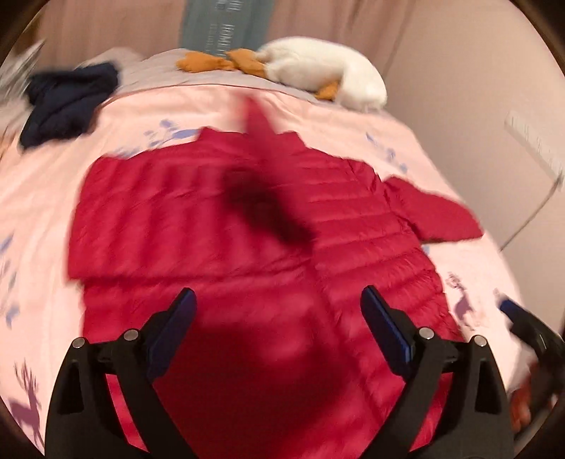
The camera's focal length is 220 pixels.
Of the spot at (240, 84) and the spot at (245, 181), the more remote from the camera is the spot at (240, 84).
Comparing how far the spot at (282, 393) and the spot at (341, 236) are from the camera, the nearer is the spot at (282, 393).
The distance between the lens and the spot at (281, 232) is 21.7 centimeters.
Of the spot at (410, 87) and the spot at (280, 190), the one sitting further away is the spot at (410, 87).
